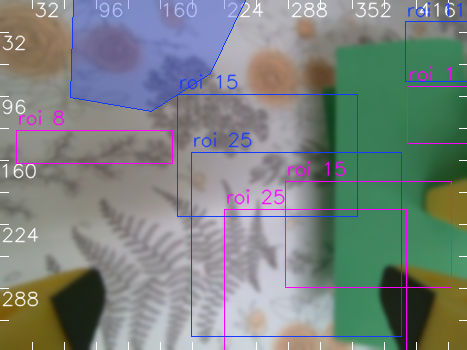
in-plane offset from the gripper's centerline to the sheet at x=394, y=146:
right by 3.8 inches / up by 0.4 inches
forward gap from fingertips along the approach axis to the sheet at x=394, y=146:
3.9 inches
